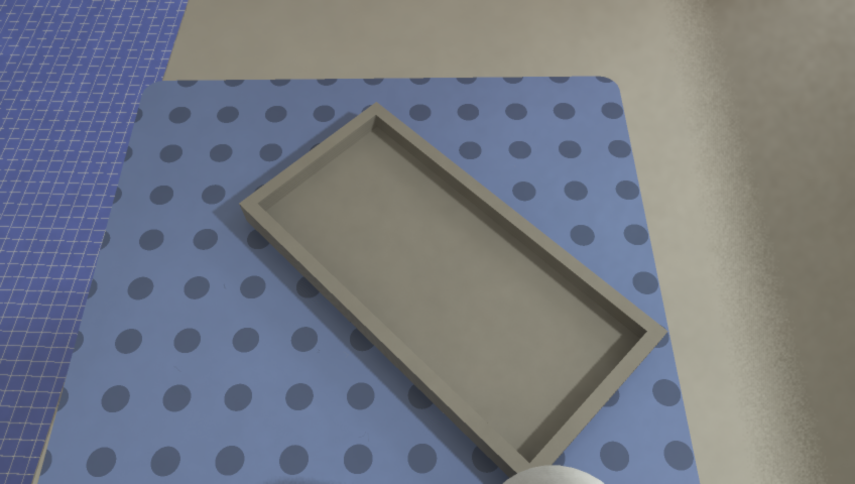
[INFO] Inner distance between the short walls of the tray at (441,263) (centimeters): 23.5 cm
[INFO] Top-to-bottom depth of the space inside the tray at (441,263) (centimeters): 1.3 cm
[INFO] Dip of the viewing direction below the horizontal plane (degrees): 60°
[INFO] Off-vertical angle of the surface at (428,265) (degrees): 90°
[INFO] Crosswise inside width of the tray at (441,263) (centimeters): 10.6 cm
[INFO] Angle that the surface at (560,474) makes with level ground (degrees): 61°
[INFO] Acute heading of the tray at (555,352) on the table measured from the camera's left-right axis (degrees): 45°
